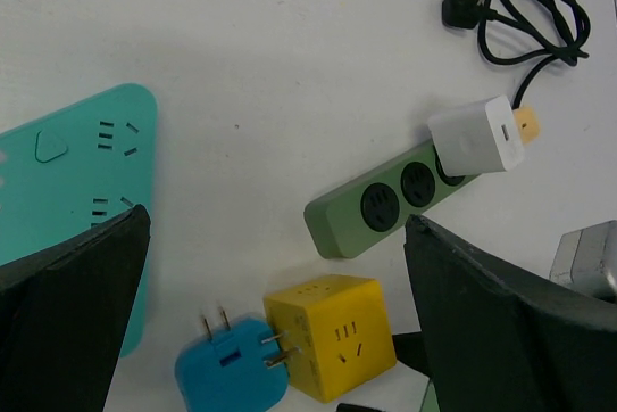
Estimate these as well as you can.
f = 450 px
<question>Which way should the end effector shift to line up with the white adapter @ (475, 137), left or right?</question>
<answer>right</answer>
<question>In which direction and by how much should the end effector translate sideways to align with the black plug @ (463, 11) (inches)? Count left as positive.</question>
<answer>-6.6</answer>
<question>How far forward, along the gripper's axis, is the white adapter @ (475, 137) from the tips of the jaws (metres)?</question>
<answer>0.152</answer>
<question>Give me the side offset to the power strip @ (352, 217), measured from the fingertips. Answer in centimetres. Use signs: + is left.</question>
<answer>-4.7</answer>
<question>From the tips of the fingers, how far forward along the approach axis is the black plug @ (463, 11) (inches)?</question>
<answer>12.3</answer>
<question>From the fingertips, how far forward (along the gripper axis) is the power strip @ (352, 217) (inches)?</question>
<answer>3.8</answer>
